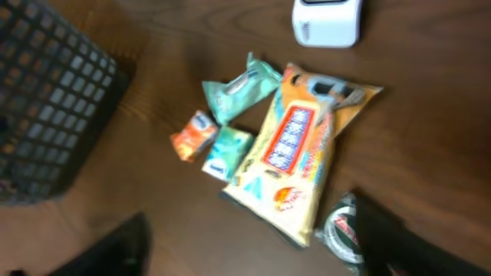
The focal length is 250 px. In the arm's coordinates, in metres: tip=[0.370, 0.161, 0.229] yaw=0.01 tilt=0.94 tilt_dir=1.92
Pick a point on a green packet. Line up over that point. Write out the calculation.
Green packet: pixel (343, 229)
Where the gripper would land: (325, 244)
Error right in the image ≈ 0.022 m
Error up in the image ≈ 0.015 m
Image right, in the arm's axes = (cos(yaw), sin(yaw)) = (cos(0.01), sin(0.01)) = (1.000, 0.010)
Image up, in the arm's axes = (-sin(yaw), cos(yaw)) = (-0.010, 1.000)
Move = error right × image right + error up × image up = 0.022 × (1.000, 0.010) + 0.015 × (-0.010, 1.000) = (0.022, 0.015) m
New position = tip + move = (0.370, 0.161) + (0.022, 0.015) = (0.392, 0.176) m
Length of the move = √(0.022² + 0.015²) = 0.027 m
Already lined up (within 0.02 m)? 0.027 ≥ 0.02, so no
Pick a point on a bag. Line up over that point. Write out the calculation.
Bag: pixel (298, 153)
Where the gripper would land: (325, 244)
Error right in the image ≈ -0.013 m
Error up in the image ≈ 0.098 m
Image right, in the arm's axes = (cos(yaw), sin(yaw)) = (cos(0.01), sin(0.01)) = (1.000, 0.010)
Image up, in the arm's axes = (-sin(yaw), cos(yaw)) = (-0.010, 1.000)
Move = error right × image right + error up × image up = -0.013 × (1.000, 0.010) + 0.098 × (-0.010, 1.000) = (-0.014, 0.098) m
New position = tip + move = (0.370, 0.161) + (-0.014, 0.098) = (0.356, 0.259) m
Length of the move = √((-0.014)² + 0.098²) = 0.099 m
Already lined up (within 0.02 m)? 0.099 ≥ 0.02, so no
